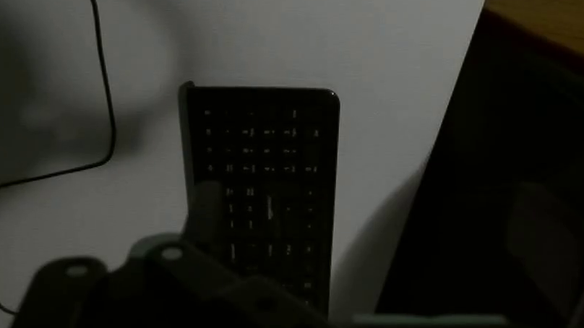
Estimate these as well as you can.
What distance separates point (334, 248) from the camera?
1. 0.19 meters
2. 0.33 meters
3. 0.57 meters
3

Checking: how far is point (295, 269) from my camera right now?
1. 0.56 meters
2. 1.03 meters
1

Estimate the distance between the camera and point (60, 188).
1. 0.08 meters
2. 0.56 meters
3. 0.30 meters
4. 0.16 meters
2

What depth does the camera see point (126, 30) at?
1. 0.26 meters
2. 0.47 meters
2

What distance is point (58, 181) from the camera at?
1. 0.56 meters
2. 1.21 meters
3. 0.25 meters
1

Point (58, 181) and point (334, 248): distance?
1. 0.45 meters
2. 0.30 meters
2

I'd like the distance from the camera to point (422, 96).
1. 1.02 meters
2. 0.22 meters
3. 0.48 meters
4. 0.11 meters
3

